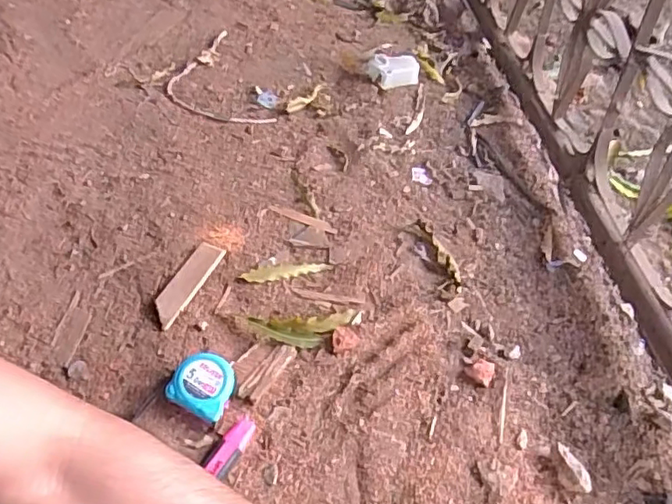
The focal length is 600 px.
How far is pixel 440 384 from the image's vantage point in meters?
0.69

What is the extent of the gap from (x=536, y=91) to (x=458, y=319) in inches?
18.85

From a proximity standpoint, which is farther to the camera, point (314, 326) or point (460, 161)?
point (460, 161)

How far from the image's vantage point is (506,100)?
1.15 meters

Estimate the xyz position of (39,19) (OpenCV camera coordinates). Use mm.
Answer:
(-623, -489, 1264)

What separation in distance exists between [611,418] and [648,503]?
9.9 centimetres

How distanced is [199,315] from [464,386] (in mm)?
325

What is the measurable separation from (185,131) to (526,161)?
1.885 feet

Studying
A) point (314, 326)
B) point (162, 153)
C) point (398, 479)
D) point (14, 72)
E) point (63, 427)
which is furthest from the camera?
point (14, 72)

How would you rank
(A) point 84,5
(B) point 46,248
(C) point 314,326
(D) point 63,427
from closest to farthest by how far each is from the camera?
(D) point 63,427, (C) point 314,326, (B) point 46,248, (A) point 84,5

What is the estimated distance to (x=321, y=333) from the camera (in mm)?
720

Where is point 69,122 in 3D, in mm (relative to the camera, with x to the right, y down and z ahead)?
(-440, -215, 995)

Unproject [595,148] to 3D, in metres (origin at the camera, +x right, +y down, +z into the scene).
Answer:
(0.367, -0.146, 0.849)

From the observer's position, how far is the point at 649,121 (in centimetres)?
125.6

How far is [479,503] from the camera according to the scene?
60.0cm

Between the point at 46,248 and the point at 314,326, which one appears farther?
the point at 46,248

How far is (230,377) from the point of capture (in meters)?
0.66

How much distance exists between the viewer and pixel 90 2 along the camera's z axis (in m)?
1.31

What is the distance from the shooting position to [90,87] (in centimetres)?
106.7

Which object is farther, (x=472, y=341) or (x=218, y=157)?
(x=218, y=157)

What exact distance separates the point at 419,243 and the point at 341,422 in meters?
0.29

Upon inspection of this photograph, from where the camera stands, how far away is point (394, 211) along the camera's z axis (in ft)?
2.94

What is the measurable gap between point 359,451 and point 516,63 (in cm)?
82.5
